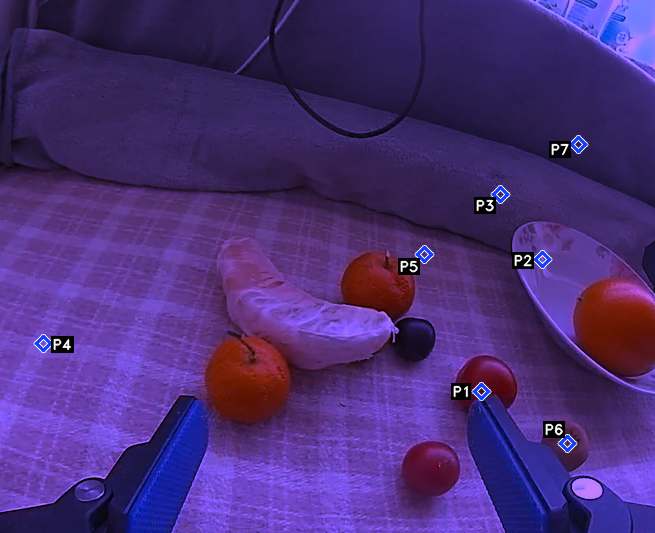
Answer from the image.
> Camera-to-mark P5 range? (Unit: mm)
314 mm.
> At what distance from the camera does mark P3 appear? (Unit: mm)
318 mm.
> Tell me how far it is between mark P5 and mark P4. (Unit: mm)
253 mm.
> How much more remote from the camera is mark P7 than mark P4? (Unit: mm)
165 mm.
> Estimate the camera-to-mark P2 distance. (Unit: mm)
325 mm.
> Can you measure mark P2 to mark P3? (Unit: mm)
65 mm.
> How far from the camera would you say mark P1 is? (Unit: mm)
203 mm.
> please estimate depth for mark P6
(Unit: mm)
185 mm.
